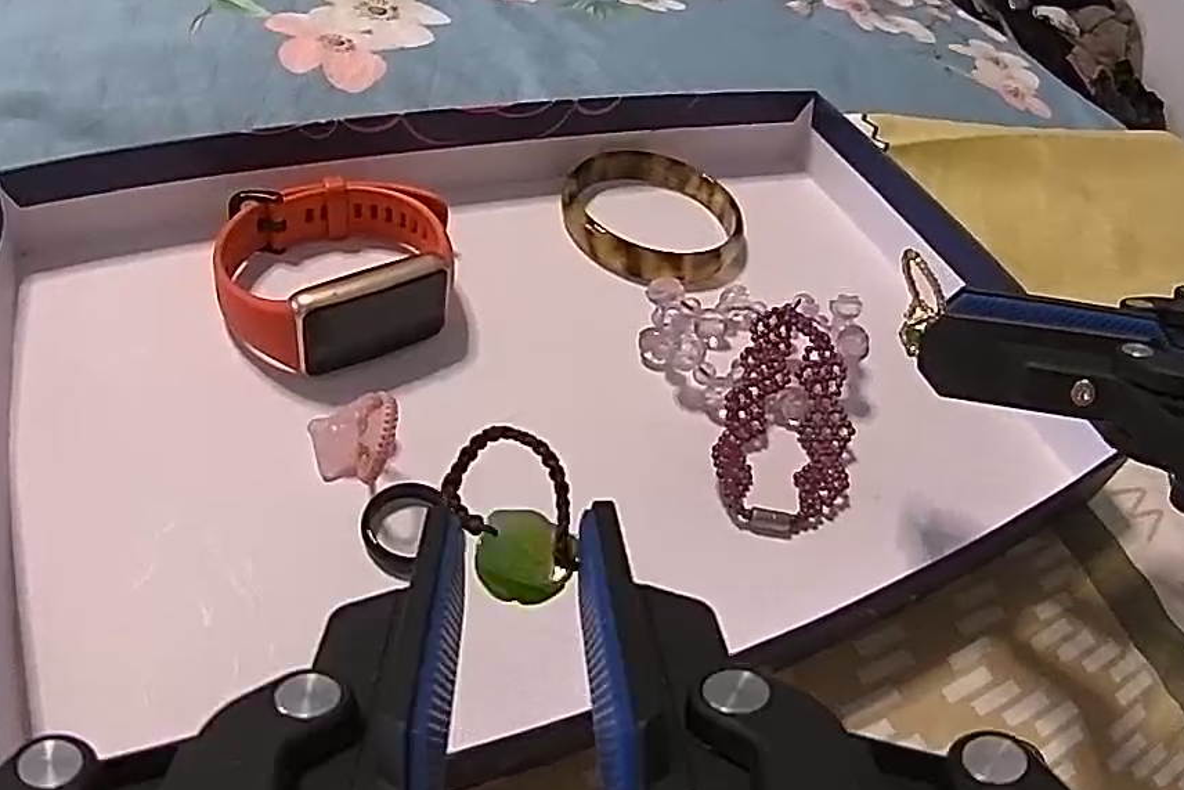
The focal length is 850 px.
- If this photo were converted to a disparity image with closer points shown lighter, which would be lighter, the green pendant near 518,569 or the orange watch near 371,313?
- the green pendant
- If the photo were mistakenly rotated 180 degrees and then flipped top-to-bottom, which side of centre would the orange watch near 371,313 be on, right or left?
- right
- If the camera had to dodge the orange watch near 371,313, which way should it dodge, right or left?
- right
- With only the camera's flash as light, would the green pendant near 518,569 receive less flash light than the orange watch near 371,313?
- no
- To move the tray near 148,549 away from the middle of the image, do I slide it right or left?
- left
